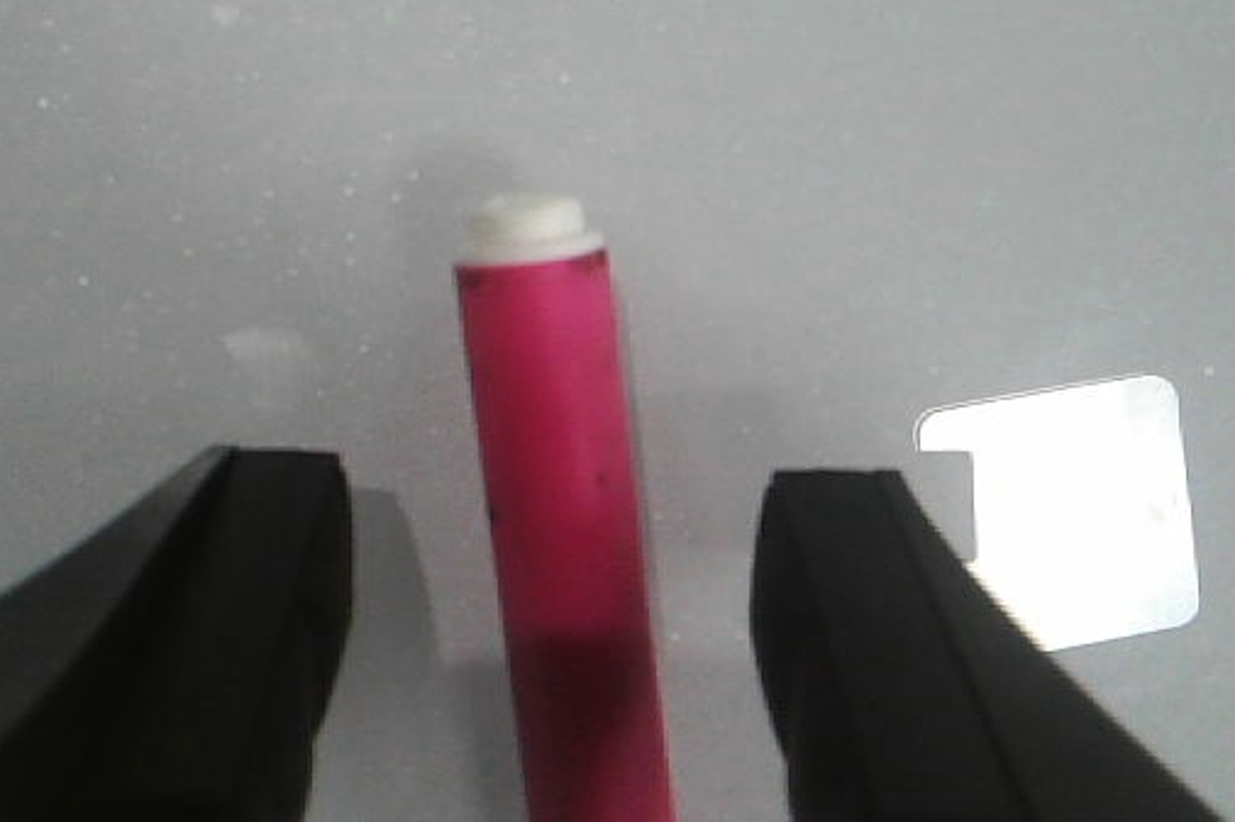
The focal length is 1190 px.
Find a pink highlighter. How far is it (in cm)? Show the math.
Position in the image: (540, 335)
Edge pixels: (496, 565), (641, 546)
Apparent size = √((641 − 496)² + (565 − 546)²) = 146 px
Real size ≈ 1.5 cm
Depth = focal length × real size / apparent size = 1190 × 1.5 / 146 = 12.2 cm
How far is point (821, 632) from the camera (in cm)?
9.0
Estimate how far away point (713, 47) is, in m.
0.13
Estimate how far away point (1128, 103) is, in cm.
13.1
